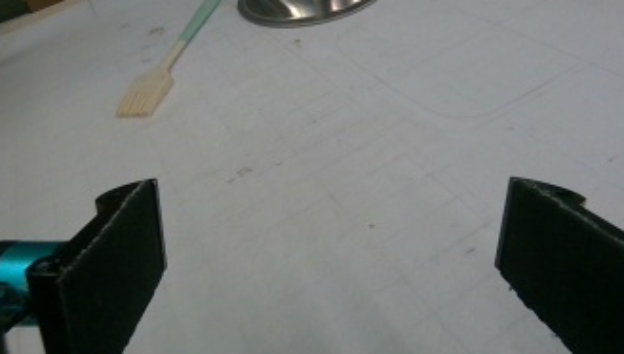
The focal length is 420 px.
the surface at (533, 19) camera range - 0.301 m
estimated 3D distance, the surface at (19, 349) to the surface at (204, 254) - 0.094 m
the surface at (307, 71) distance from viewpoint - 0.304 m
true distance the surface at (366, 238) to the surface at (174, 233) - 0.101 m
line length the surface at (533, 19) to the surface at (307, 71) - 0.163 m
